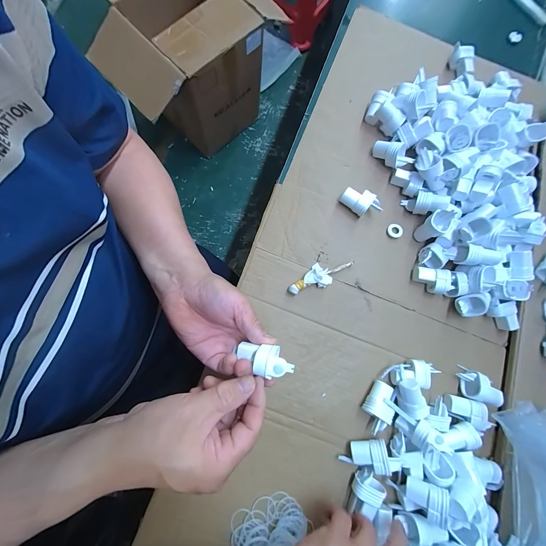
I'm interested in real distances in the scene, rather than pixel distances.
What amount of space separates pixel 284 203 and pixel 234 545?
0.45 meters

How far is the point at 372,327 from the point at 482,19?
28.41 inches

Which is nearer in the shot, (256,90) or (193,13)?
(193,13)

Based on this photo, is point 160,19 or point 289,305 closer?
point 289,305

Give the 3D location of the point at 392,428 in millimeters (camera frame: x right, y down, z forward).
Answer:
(161, 209, 337)

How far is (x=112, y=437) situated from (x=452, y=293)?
1.430 ft

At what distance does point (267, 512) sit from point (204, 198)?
1.06 m

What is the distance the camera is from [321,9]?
1186 millimetres

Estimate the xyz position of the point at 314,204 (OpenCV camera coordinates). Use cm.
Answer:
(6.4, -10.7, 39.2)

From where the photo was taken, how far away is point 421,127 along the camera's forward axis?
39.3 cm

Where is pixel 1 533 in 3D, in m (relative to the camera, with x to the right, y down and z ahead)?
(-0.194, 0.186, 0.179)

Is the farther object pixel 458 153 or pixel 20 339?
pixel 458 153

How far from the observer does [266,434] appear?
33.1 cm

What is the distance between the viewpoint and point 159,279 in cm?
28.6

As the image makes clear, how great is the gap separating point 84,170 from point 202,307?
7.14 inches

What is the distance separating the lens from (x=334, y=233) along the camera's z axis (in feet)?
1.27

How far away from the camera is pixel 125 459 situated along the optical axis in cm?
18.4

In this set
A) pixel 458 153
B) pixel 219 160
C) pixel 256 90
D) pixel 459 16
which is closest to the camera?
pixel 458 153

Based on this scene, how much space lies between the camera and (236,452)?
210mm

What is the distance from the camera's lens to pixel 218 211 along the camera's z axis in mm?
1119

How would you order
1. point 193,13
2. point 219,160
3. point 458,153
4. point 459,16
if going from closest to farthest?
point 458,153
point 459,16
point 193,13
point 219,160

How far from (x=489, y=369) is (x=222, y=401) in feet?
1.30

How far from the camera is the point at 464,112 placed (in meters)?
0.40
